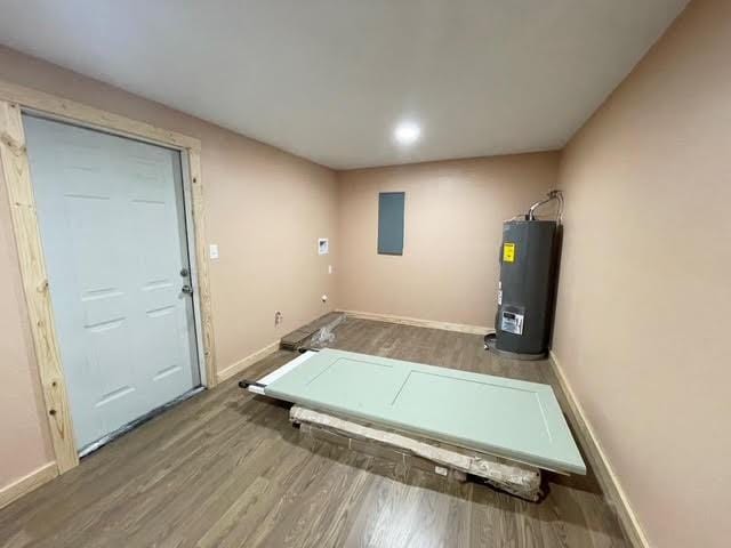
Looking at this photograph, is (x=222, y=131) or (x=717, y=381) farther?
(x=222, y=131)

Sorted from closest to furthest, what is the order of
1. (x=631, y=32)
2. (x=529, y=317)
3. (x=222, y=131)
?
(x=631, y=32) < (x=222, y=131) < (x=529, y=317)

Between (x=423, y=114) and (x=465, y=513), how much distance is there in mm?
2650

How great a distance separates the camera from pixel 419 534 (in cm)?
137

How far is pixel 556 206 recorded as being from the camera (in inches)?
136

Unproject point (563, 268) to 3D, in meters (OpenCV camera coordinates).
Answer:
(2.01, -0.05, 2.97)

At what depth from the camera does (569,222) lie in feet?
9.55

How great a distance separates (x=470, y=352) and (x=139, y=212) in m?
3.40

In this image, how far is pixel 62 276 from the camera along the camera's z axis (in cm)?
173

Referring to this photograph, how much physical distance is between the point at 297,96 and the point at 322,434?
2.33 metres

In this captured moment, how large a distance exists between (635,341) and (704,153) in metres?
0.89

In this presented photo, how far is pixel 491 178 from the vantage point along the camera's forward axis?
375 centimetres

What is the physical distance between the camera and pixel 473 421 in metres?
1.75

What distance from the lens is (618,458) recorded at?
5.18ft

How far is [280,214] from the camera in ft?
11.3

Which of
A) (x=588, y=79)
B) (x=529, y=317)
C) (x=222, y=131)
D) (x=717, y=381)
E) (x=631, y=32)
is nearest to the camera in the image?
(x=717, y=381)

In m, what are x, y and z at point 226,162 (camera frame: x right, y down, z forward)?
(-1.26, -1.01, 2.67)

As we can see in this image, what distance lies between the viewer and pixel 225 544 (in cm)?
133

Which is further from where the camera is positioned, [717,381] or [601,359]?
[601,359]

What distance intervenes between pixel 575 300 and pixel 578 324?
230mm

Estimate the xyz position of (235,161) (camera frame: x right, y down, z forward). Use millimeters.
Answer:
(-1221, -1060, 2760)

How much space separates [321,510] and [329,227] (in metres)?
3.60

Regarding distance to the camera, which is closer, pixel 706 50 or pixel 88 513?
pixel 706 50
